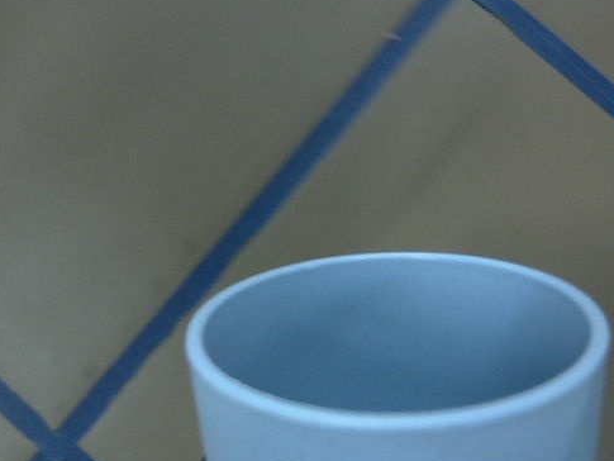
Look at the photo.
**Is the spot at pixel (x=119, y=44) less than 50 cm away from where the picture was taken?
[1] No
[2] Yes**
[2] Yes

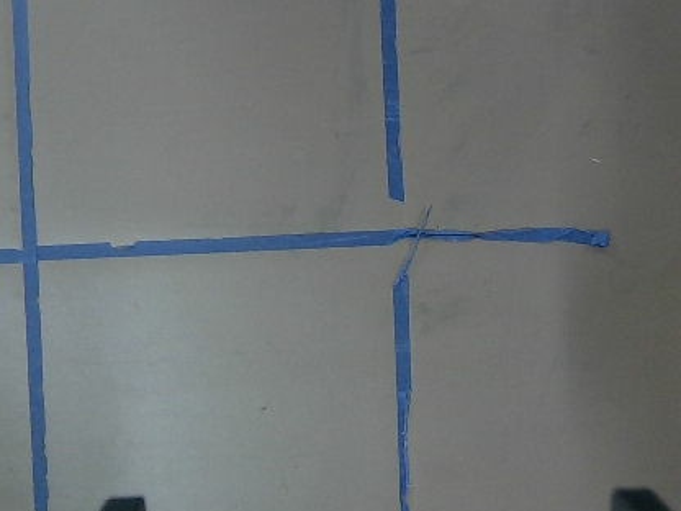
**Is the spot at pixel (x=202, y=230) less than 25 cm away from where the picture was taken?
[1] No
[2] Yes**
[1] No

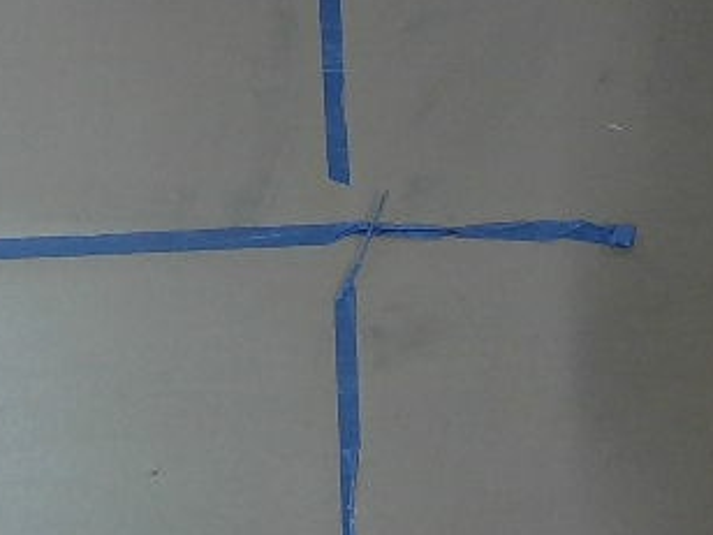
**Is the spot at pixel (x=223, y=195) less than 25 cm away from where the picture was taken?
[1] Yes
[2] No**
[2] No

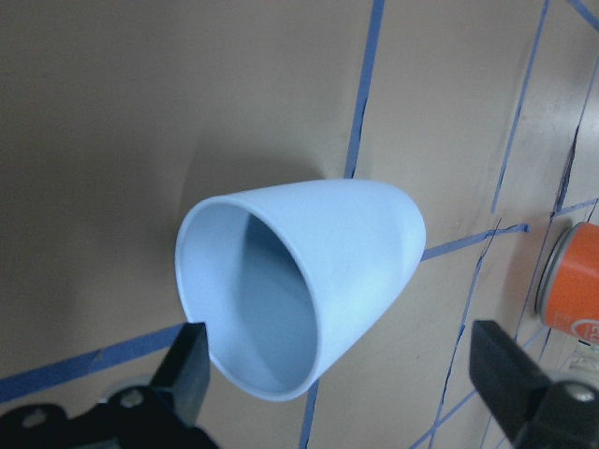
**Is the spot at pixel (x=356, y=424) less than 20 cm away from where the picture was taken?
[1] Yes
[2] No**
[2] No

